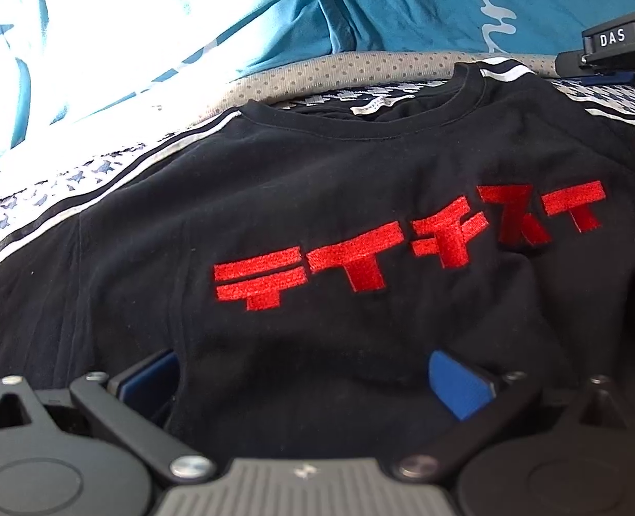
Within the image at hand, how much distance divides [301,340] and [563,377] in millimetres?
110

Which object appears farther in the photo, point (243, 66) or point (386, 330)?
point (243, 66)

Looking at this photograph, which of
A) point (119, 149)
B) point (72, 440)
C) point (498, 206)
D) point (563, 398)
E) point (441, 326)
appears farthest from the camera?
point (119, 149)

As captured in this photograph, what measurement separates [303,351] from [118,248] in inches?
4.53

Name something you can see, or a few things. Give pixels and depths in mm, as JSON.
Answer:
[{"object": "black T-shirt", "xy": [296, 175], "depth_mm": 201}]

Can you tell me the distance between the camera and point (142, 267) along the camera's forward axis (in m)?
0.177

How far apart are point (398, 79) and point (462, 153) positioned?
10.7cm

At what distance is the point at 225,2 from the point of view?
242 mm

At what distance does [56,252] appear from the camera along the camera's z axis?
0.630 feet

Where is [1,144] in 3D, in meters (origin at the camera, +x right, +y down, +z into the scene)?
(-0.293, -0.108, 0.259)

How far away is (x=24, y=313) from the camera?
17.1cm

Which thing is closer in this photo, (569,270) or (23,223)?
(569,270)

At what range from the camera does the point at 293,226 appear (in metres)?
0.184

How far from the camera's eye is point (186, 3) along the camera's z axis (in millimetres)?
236

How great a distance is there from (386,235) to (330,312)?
0.150ft

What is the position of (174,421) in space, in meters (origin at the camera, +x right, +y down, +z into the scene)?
(-0.056, 0.065, 0.136)

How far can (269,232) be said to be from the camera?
0.184 m

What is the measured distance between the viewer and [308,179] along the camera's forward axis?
19.7cm
